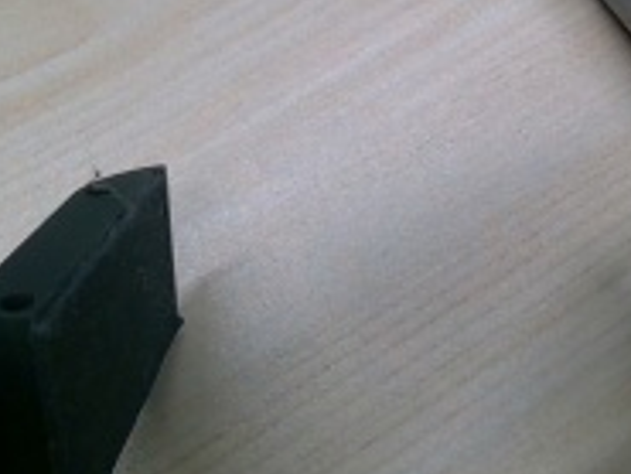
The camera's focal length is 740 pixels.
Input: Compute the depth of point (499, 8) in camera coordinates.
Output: ~5.2in
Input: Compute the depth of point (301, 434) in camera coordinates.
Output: ~4.0in
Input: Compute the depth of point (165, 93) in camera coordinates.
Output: ~5.0in
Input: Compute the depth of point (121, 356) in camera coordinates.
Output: ~3.2in
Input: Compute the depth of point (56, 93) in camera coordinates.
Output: ~5.0in
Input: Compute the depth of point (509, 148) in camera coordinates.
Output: ~4.7in
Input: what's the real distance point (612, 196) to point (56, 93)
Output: ~3.7in
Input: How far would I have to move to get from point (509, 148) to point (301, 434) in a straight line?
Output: ~2.2in
